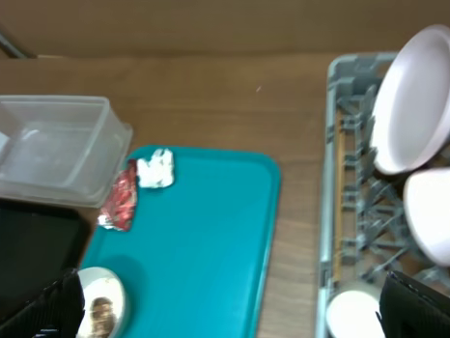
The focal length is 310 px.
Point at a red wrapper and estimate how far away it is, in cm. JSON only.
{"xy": [115, 212], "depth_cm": 54.2}
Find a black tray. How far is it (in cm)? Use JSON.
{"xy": [18, 240], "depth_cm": 58.7}
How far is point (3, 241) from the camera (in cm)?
59.5
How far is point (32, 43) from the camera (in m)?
0.853
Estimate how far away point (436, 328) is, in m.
0.070
